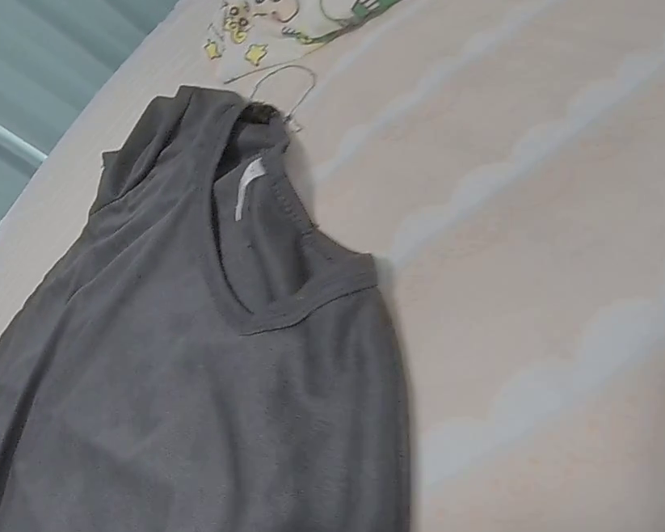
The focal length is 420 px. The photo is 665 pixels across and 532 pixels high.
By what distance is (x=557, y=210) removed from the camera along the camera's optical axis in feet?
0.442

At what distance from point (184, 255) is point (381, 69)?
0.159 metres

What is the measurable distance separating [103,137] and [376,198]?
641 millimetres

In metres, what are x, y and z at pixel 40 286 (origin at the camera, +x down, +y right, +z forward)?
(0.012, -0.334, 0.416)

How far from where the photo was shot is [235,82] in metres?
0.361

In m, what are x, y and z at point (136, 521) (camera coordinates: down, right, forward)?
(0.111, -0.086, 0.150)

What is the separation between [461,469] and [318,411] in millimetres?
51

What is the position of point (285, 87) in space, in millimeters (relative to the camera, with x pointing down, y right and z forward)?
(-129, -31, 298)

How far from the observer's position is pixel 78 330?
0.289 metres

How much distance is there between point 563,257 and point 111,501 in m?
0.219

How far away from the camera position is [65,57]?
4.228ft

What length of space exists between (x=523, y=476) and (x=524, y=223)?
81mm

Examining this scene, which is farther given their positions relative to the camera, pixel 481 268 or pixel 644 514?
pixel 481 268

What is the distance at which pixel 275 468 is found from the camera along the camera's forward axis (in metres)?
0.130

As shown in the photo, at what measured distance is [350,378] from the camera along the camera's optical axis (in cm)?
13.6

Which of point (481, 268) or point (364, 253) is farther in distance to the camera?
point (364, 253)

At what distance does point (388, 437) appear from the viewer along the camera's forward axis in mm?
117

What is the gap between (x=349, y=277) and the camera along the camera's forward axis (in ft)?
0.530

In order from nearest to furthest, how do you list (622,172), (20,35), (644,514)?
1. (644,514)
2. (622,172)
3. (20,35)

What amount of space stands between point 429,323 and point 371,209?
0.065 m

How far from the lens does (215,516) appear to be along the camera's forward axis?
0.131 metres

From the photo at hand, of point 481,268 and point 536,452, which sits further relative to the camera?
point 481,268

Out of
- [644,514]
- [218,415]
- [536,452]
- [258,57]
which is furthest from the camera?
[258,57]
